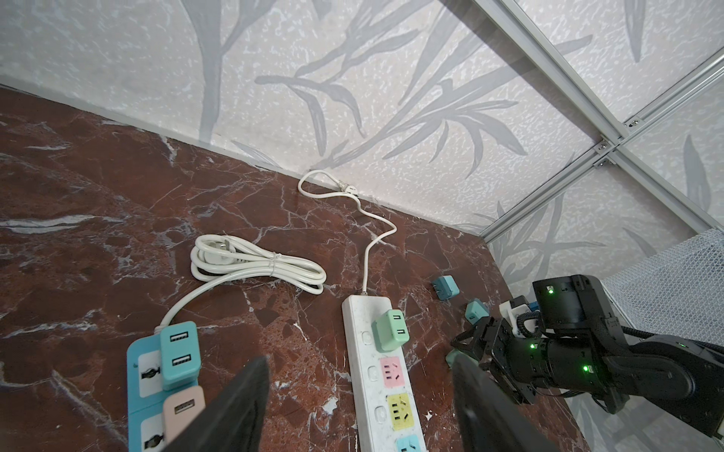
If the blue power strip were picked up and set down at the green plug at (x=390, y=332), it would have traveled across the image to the right.
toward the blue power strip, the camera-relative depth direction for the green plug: closer
